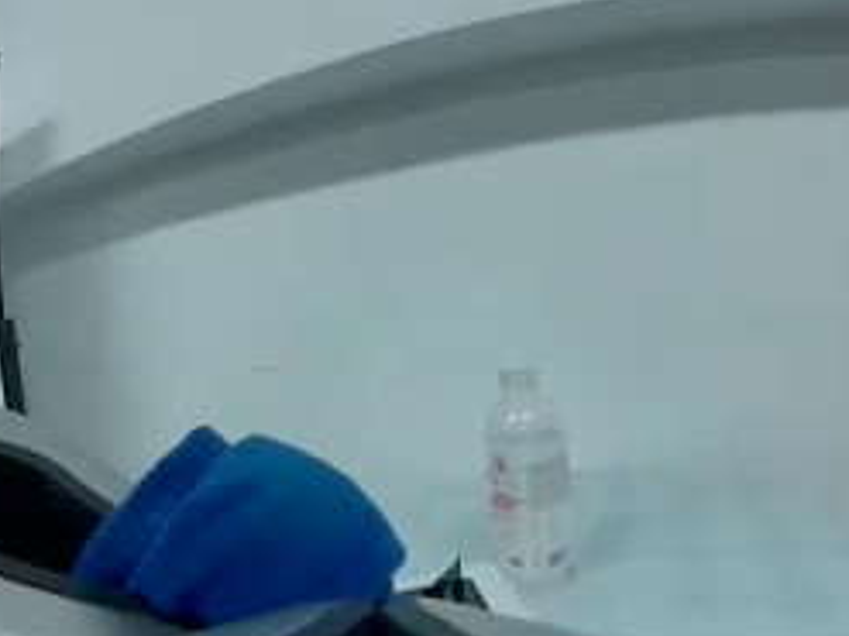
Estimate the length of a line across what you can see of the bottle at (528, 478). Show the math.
Real size ≈ 21.6 cm
Endpoints: (522, 369), (535, 582)
Size in the image = √((535 − 522)² + (582 − 369)²) = 213 px
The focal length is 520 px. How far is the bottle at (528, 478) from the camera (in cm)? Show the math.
Depth = focal length × real size ÷ size in the image = 520 × 21.6 ÷ 213 = 52.7 cm
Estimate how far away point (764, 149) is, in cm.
72.9
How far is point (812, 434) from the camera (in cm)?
72.6
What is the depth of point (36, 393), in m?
1.24
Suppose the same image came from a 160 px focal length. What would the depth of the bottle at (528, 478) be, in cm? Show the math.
Depth = focal length × real size ÷ size in the image = 160 × 21.6 ÷ 213 = 16.2 cm
